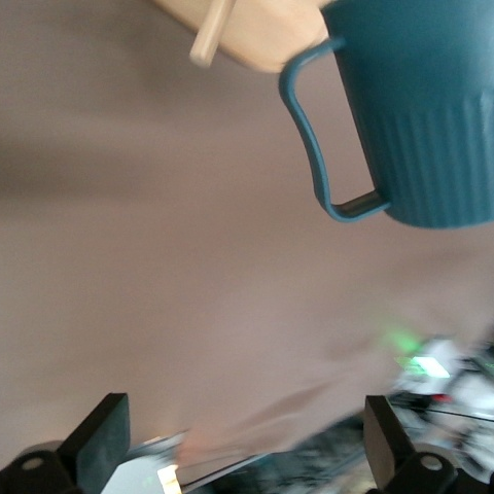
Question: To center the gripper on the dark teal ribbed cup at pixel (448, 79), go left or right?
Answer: right

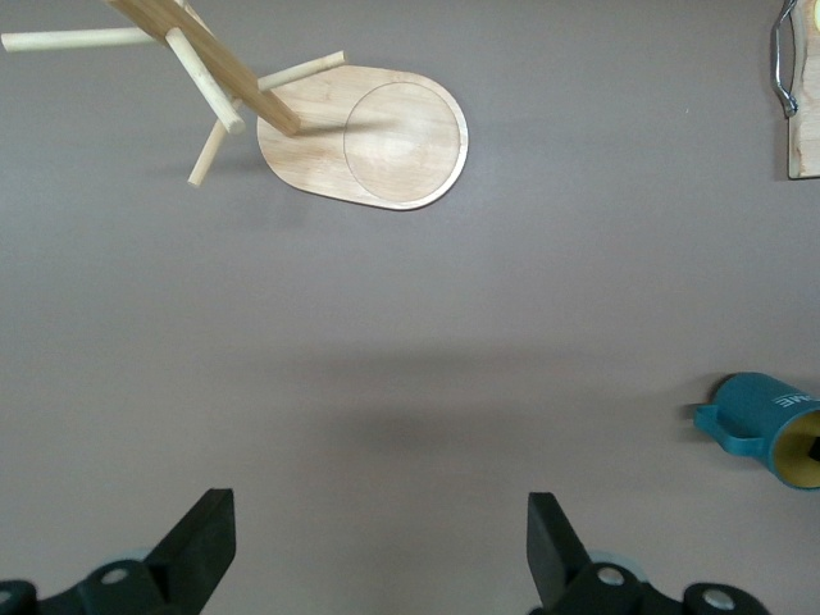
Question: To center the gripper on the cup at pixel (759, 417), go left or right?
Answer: right

